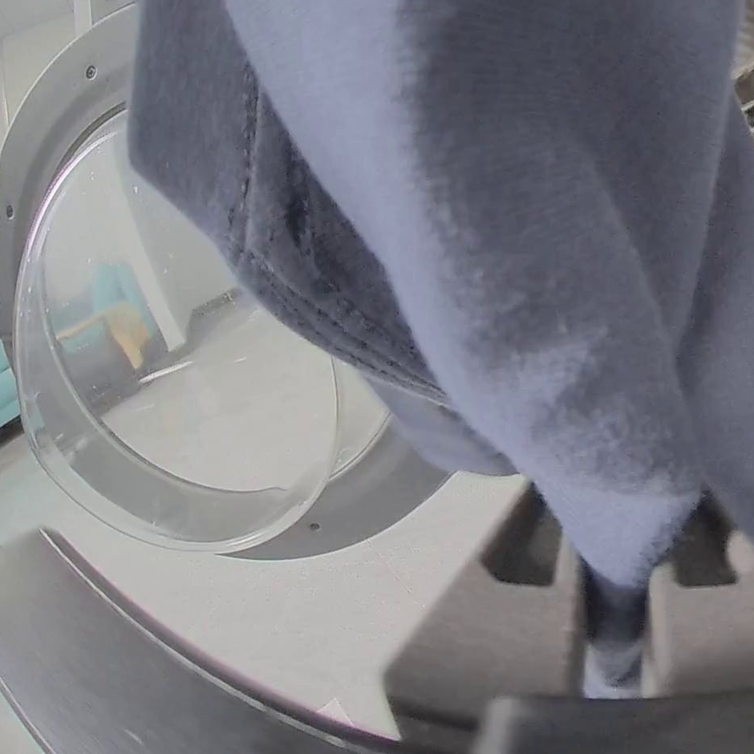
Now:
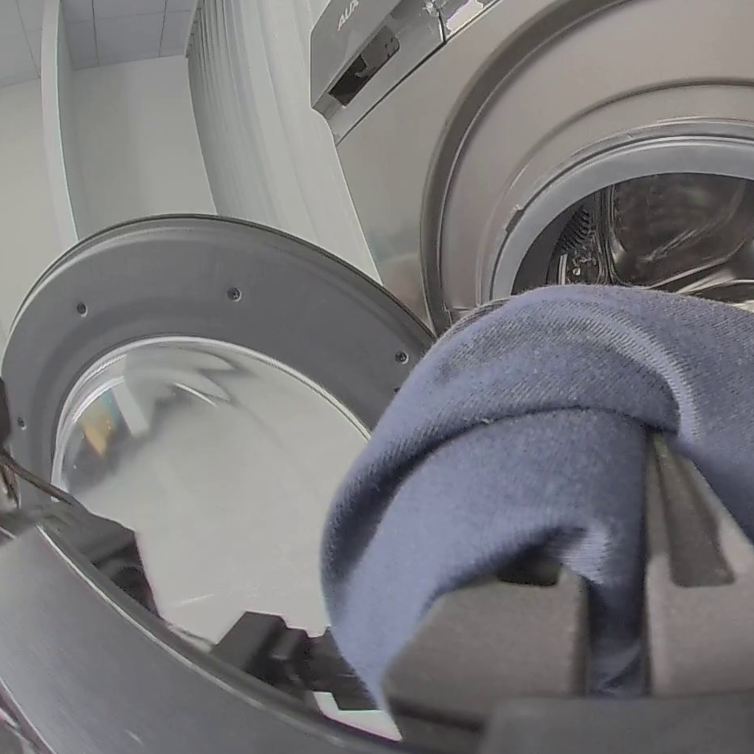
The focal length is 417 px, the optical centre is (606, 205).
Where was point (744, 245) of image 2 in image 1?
out of view
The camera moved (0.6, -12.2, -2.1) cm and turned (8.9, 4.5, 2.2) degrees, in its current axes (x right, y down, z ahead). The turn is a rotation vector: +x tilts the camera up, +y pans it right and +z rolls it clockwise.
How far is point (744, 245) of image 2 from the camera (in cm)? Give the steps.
In image 1: out of view, so can't triangulate
Estimated depth ≈ 47.9 cm
